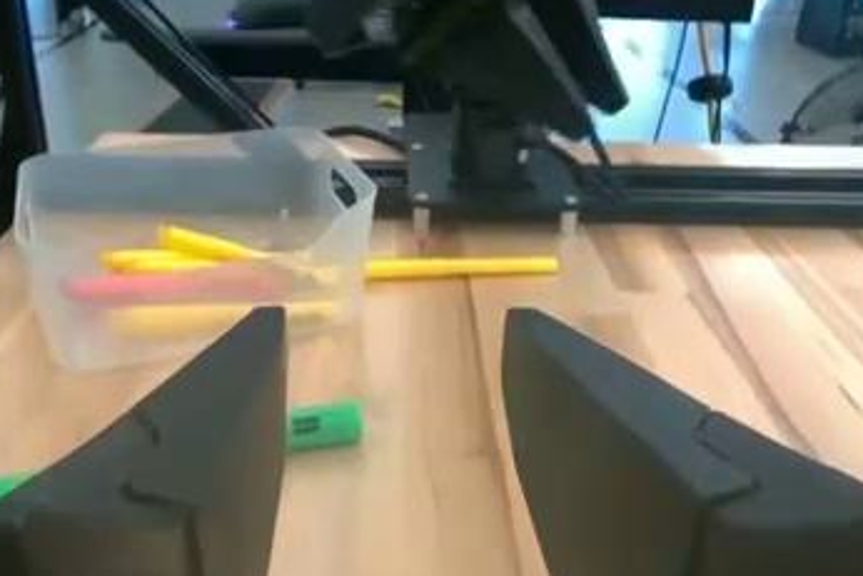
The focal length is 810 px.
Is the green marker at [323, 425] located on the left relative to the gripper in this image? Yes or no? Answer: Yes.
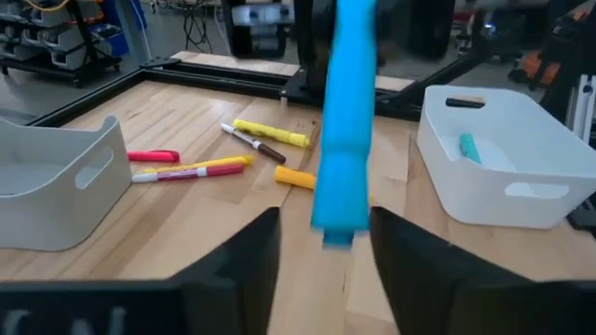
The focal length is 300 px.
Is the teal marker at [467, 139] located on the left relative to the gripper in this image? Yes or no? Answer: No.
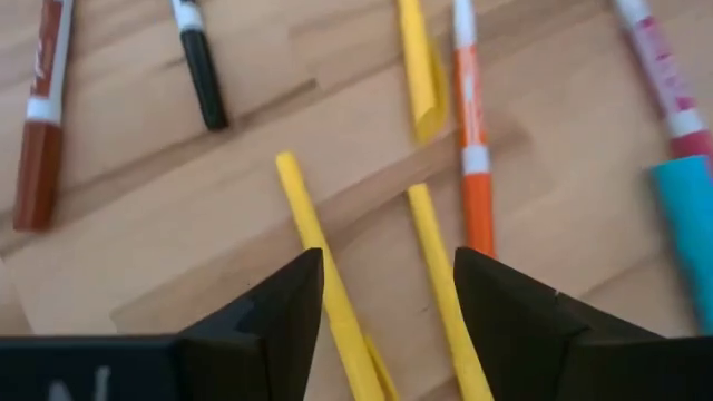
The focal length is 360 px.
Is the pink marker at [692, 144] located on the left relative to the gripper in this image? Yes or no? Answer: No.
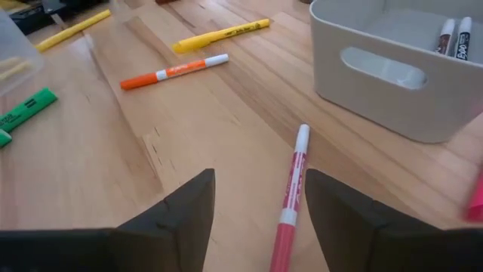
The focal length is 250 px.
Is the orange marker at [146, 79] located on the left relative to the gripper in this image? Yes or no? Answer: Yes.
